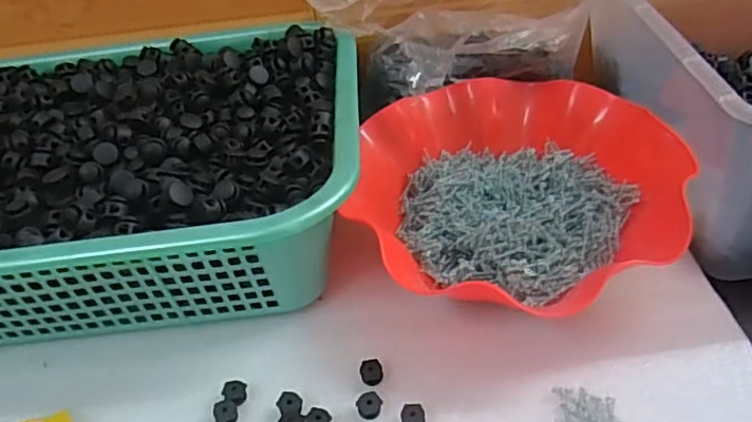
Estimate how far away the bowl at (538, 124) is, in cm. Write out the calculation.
Endpoints: (339, 210), (690, 210)
Actual span: about 24.4 cm
Apparent span = 690 - 339 = 351 px
Focal length: about 620 px
Distance from the camera = focal length * actual span / apparent span = 620 * 24.4 / 351 = 43.1 cm
